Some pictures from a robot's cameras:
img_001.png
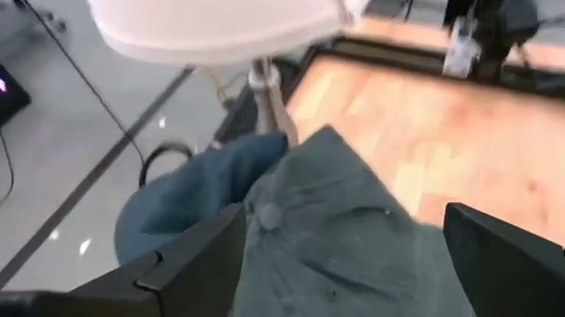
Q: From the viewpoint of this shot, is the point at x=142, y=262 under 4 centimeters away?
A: no
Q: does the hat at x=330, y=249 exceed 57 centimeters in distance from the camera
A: no
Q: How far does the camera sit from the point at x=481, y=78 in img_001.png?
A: 70.3 centimeters.
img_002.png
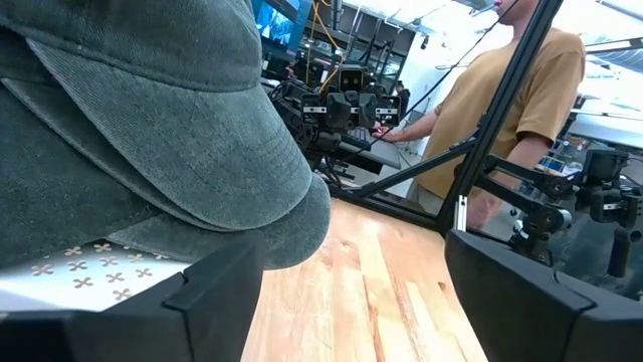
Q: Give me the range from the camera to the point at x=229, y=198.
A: Around 17.4 centimeters.
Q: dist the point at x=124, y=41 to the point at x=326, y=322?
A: Around 32.4 centimeters.
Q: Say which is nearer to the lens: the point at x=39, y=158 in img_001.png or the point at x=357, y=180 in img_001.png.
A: The point at x=357, y=180 in img_001.png is the nearer one.
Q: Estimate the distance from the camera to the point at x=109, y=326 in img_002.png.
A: I'd estimate 4.0 centimeters.
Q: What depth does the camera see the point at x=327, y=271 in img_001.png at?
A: 24.4 centimeters.
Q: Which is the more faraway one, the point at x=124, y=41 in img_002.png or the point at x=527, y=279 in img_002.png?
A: The point at x=124, y=41 in img_002.png, by depth.
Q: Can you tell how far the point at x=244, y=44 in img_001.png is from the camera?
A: Looks like 24.5 centimeters.
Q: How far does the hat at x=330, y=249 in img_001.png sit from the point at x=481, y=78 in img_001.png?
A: I get 63.2 centimeters.
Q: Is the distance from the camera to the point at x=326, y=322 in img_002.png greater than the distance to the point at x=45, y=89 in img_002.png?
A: yes
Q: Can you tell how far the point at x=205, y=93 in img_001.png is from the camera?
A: Maybe 207.5 centimeters.
